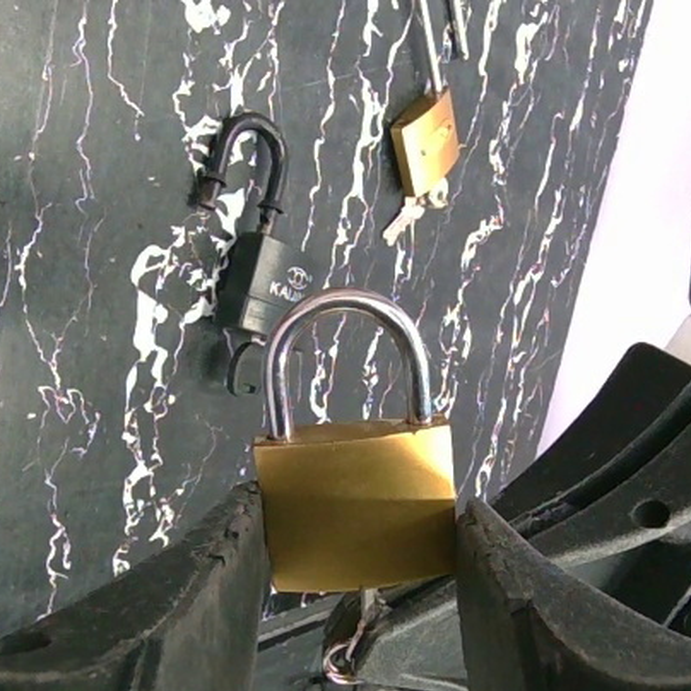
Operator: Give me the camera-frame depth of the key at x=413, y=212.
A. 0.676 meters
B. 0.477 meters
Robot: B
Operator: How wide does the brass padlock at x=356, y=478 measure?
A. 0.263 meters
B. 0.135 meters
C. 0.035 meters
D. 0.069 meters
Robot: C
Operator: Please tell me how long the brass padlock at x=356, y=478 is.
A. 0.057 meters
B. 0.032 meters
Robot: A
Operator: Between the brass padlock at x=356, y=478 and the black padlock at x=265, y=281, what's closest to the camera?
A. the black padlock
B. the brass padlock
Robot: B
